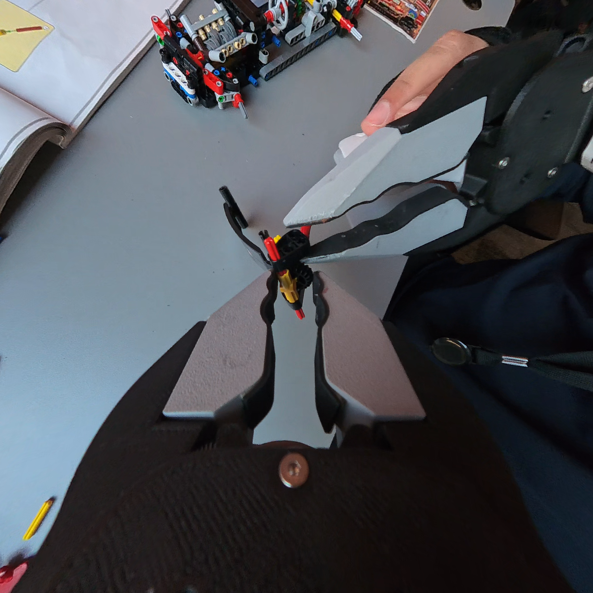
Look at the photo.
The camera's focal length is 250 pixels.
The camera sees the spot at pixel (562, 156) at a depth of 135 millimetres.
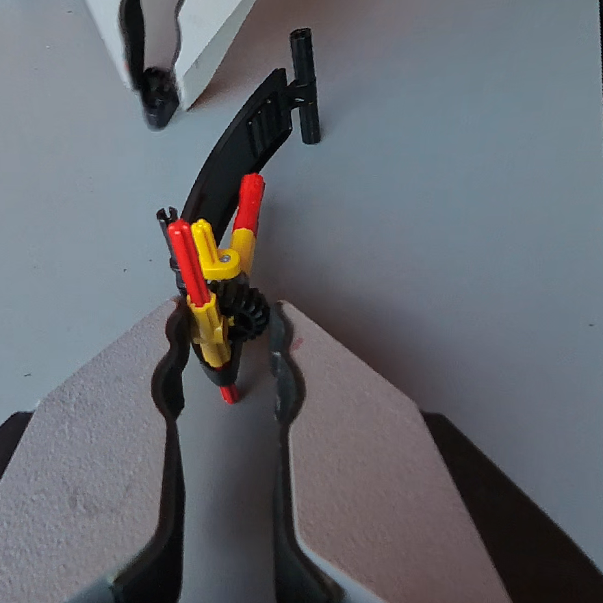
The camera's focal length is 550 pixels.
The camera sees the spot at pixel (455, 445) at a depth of 90 millimetres.
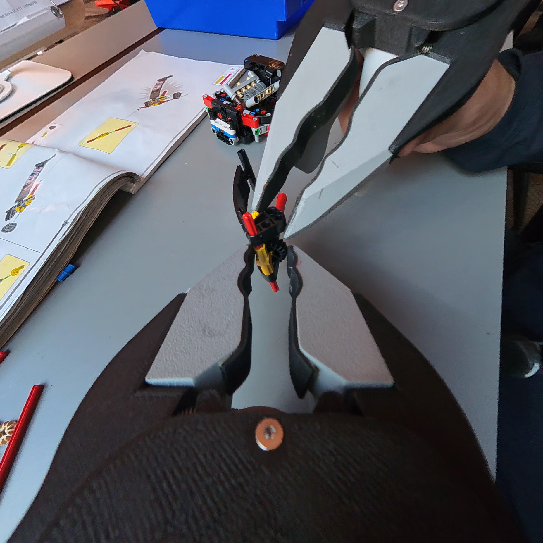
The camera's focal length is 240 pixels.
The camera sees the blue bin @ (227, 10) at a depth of 386 millimetres.
